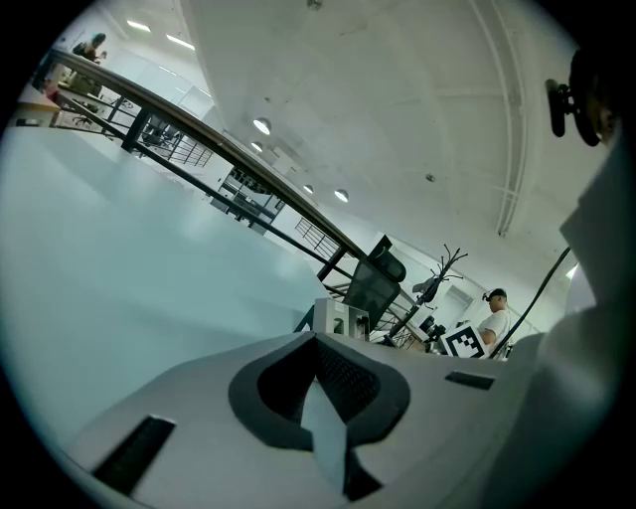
Estimate, in the real 3D scene, the distance from the spot at pixel x=200, y=169 to the spot at pixel x=439, y=156.
1) 1536 centimeters 2) 329 centimeters 3) 710 centimeters 4) 152 centimeters

3

depth from camera for the spot at pixel x=200, y=169
1) 115 centimeters 2) 425 centimeters 3) 221 centimeters

2

camera to the spot at pixel x=373, y=207 distance pls
1) 1745 centimeters 2) 242 centimeters 3) 904 centimeters 4) 468 centimeters

4

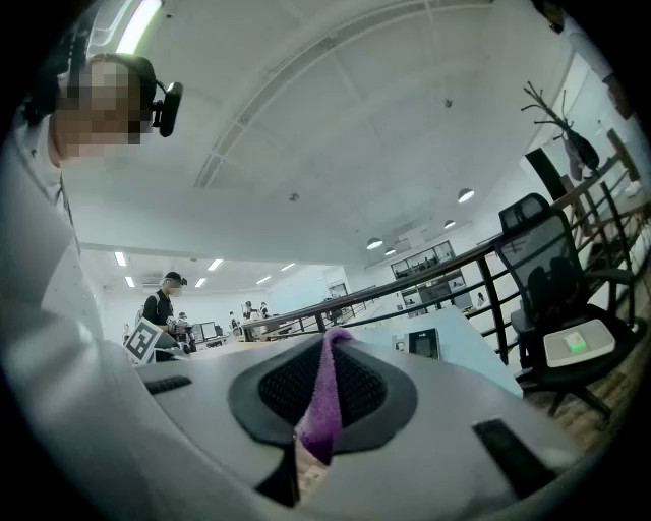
Estimate, in the real 3D scene, the distance from the spot at pixel x=455, y=331 to the spot at pixel x=295, y=232.
1) 98 centimeters 2) 363 centimeters 3) 700 centimeters 4) 189 centimeters

2

depth from camera for the spot at pixel x=252, y=169
1) 133 centimeters 2) 248 centimeters

2

camera to the spot at pixel x=367, y=150 distance pls
1) 273 centimeters 2) 172 centimeters 3) 433 centimeters

1

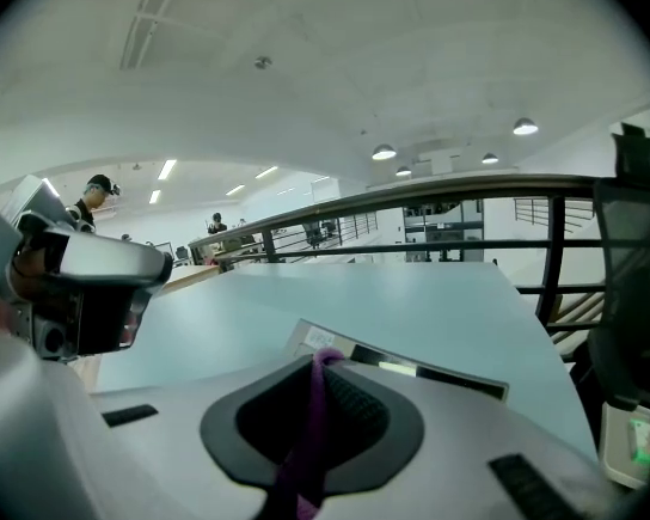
Estimate, in the real 3D scene, the distance from the spot at pixel x=149, y=222 to the spot at pixel x=362, y=209.
1) 625 centimeters 2) 1260 centimeters

1

depth from camera for the spot at pixel x=203, y=132
1) 191 centimeters 2) 91 centimeters

1

camera to the spot at pixel x=405, y=287 distance pls
1) 171 centimeters 2) 43 centimeters 3) 340 centimeters 4) 86 centimeters

2

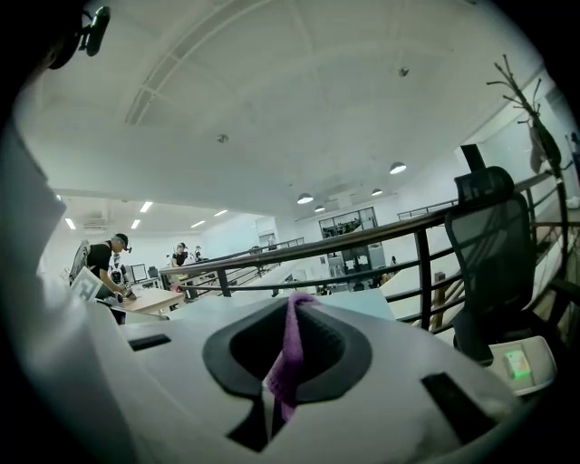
Estimate, in the real 3D scene, the distance from the spot at pixel x=220, y=116 to the spot at pixel x=379, y=140.
1) 399 centimeters 2) 235 centimeters

1

depth from camera for the spot at pixel x=351, y=135
1) 431 centimeters 2) 298 centimeters

2

camera to the spot at pixel x=220, y=116 distance pls
1) 197 centimeters 2) 287 centimeters

1

